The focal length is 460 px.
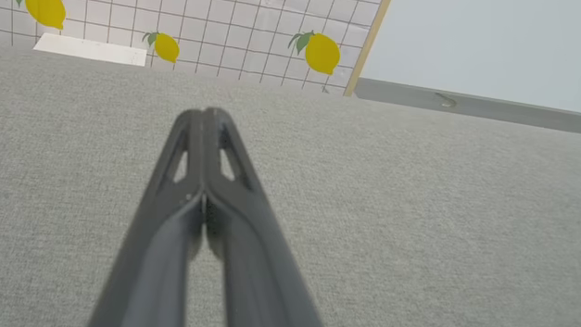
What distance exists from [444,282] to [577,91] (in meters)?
1.385

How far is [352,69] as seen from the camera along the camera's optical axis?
105.7 centimetres

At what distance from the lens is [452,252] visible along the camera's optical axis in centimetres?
33.8

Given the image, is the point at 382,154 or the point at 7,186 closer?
the point at 7,186

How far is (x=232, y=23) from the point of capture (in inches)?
36.57

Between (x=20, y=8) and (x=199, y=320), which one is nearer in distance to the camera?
(x=199, y=320)

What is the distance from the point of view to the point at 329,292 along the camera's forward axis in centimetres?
27.6

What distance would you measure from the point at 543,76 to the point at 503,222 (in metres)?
1.187

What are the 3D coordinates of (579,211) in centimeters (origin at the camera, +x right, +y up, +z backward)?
(23.2, -3.6, -43.7)

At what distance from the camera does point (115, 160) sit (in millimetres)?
302

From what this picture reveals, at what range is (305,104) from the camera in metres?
0.455

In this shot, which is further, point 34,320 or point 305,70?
point 305,70

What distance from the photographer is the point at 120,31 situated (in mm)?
883

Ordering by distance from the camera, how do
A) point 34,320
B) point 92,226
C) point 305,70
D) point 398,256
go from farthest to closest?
point 305,70 > point 398,256 > point 92,226 > point 34,320

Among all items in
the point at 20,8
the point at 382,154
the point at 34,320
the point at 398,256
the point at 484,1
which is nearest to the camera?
the point at 34,320

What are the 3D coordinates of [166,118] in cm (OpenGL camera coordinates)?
(-10.1, 3.6, -36.4)

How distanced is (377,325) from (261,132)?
0.577 feet

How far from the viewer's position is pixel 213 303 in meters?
0.242

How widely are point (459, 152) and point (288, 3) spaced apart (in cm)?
58.4

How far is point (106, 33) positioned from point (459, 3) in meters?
0.871

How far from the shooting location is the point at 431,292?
0.303 m

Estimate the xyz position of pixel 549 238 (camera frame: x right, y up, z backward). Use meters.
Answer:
(0.185, -0.052, -0.389)

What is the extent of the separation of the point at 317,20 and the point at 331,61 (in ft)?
0.347
